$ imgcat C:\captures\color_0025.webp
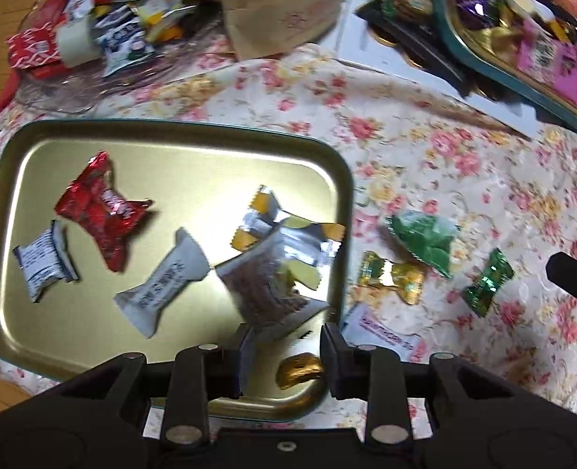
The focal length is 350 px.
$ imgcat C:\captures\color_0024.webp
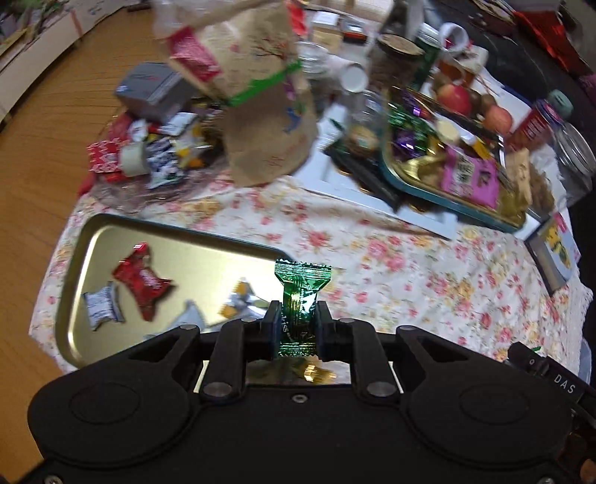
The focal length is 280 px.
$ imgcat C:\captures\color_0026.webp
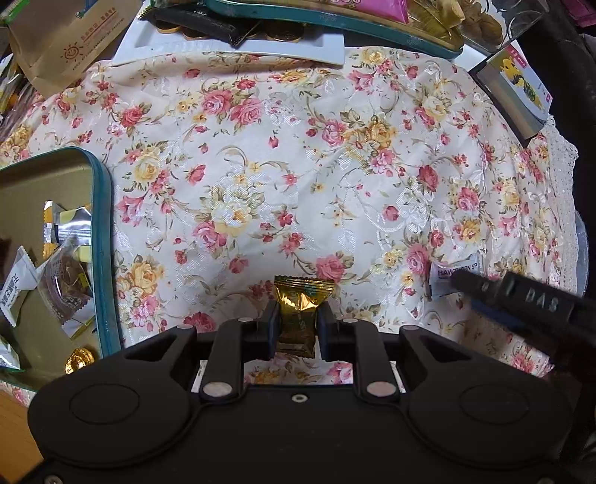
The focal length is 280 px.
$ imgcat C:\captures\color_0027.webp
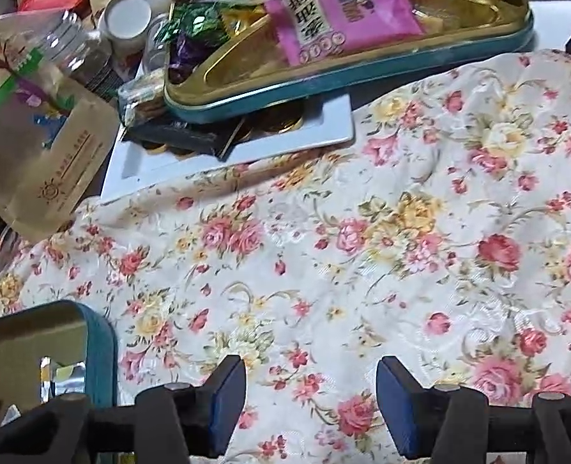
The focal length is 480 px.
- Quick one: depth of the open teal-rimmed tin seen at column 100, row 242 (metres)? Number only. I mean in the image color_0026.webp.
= 0.164
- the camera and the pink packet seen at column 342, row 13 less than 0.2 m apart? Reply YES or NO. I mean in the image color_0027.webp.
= NO
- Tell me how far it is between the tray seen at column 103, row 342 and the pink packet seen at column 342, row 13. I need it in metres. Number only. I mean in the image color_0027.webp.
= 0.296
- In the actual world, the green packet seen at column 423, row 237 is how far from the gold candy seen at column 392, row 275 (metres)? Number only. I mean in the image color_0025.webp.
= 0.037
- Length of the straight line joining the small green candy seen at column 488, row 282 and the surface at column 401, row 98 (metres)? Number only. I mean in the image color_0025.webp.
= 0.180
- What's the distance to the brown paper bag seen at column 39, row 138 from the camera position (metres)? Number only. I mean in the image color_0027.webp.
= 0.388
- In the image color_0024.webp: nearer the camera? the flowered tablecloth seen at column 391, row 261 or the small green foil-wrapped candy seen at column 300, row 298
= small green foil-wrapped candy
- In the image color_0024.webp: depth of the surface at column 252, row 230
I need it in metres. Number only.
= 0.347
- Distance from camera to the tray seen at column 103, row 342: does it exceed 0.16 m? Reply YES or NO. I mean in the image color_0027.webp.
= YES
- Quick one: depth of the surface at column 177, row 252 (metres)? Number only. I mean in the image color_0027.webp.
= 0.354
